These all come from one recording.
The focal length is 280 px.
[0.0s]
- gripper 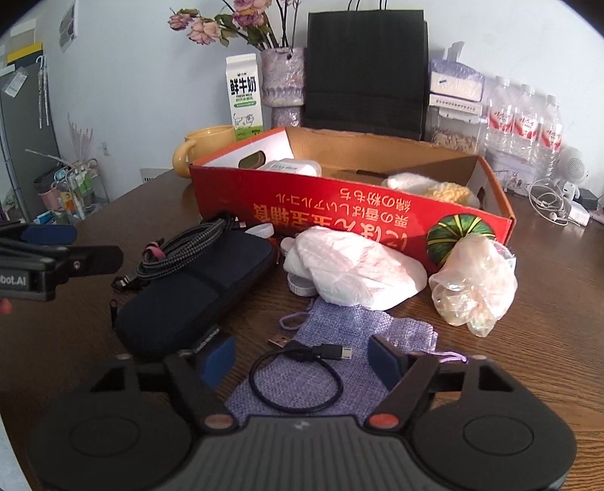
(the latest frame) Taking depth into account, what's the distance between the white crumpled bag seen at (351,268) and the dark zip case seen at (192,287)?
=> approximately 0.117 m
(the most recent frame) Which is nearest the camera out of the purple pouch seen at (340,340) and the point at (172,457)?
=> the point at (172,457)
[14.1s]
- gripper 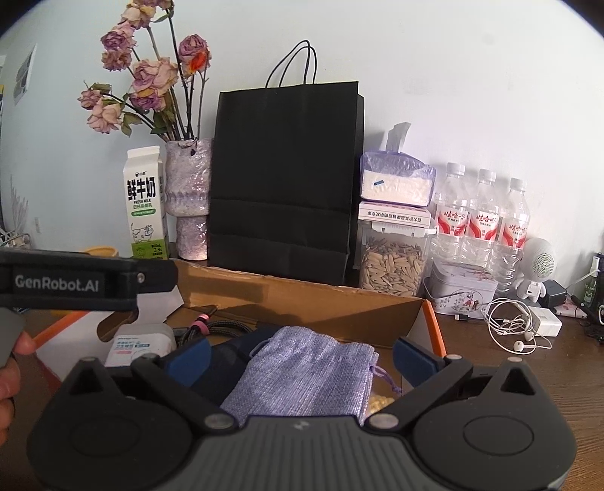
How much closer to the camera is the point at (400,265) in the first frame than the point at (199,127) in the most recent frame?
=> 0.251 m
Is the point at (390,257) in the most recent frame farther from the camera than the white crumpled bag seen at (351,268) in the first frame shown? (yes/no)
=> yes
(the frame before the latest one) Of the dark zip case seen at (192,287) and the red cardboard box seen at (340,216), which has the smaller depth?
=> the dark zip case
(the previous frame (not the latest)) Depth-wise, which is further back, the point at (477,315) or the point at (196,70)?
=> the point at (196,70)
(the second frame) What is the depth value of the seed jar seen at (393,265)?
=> approximately 0.404 m
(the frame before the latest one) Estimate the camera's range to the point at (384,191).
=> approximately 0.206 m
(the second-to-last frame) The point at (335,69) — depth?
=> approximately 0.464 m
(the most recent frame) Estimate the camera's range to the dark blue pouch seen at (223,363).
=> approximately 0.211 m
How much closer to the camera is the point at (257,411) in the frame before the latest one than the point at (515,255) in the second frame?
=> 0.272 m
